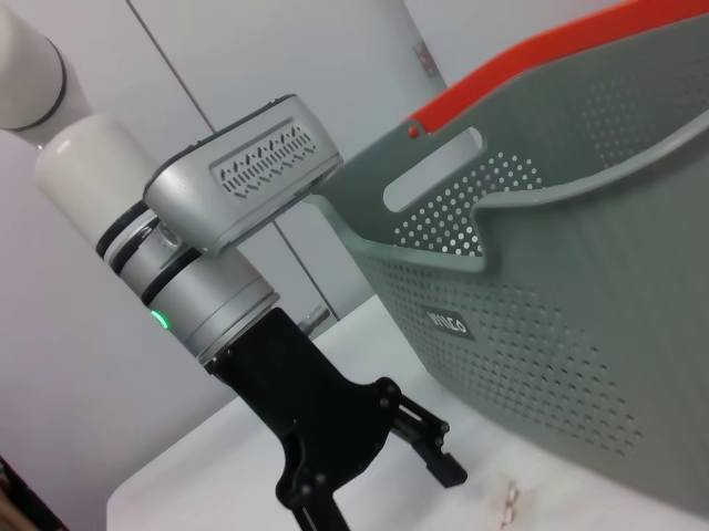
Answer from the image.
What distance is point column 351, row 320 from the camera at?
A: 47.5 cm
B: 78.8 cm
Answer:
B: 78.8 cm
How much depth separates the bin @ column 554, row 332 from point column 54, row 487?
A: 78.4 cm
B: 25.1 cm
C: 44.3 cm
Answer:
C: 44.3 cm
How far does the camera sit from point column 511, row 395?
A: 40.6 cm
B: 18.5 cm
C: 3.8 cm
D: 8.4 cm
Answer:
A: 40.6 cm
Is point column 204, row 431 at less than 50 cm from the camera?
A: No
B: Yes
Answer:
A: No
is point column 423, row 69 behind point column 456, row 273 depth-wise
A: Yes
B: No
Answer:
A: Yes
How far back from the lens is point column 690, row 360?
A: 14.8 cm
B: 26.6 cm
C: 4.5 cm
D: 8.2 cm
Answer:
B: 26.6 cm
